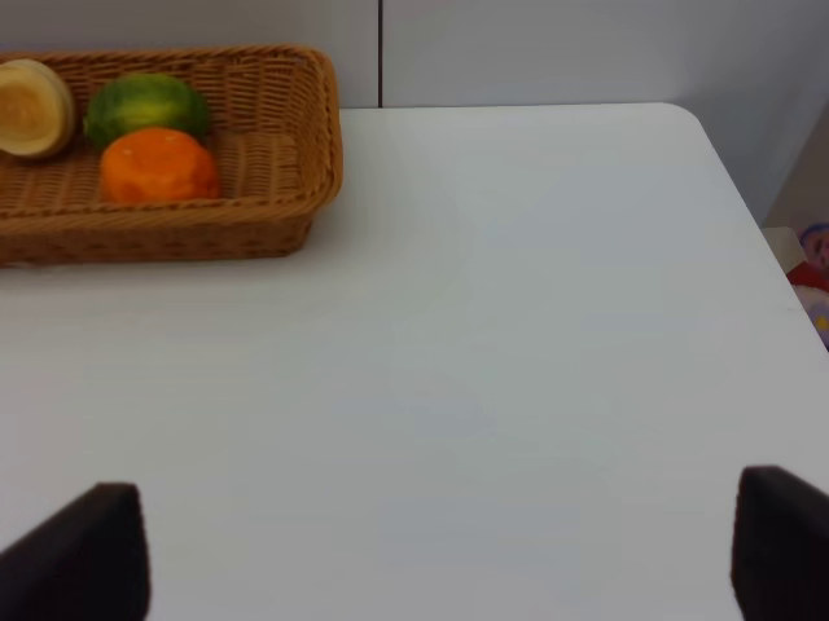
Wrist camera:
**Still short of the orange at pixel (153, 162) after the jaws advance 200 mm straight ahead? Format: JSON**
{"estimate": true}

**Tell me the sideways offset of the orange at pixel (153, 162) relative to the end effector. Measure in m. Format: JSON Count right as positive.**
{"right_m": -0.169}

